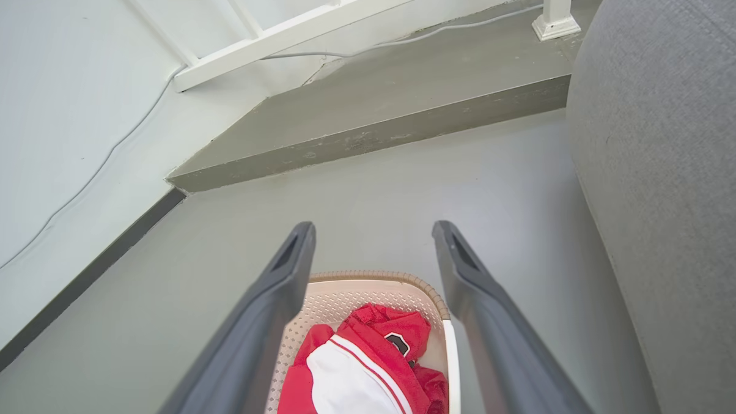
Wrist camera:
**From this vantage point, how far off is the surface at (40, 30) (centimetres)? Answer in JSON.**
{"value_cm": 53.6}

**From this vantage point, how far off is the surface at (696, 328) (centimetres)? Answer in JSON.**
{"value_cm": 17.9}

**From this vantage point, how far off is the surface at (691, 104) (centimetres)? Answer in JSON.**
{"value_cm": 17.9}

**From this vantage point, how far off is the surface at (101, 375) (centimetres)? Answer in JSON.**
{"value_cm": 61.5}

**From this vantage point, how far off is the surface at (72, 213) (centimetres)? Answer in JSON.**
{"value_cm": 72.3}

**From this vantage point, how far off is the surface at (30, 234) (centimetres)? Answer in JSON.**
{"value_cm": 68.6}

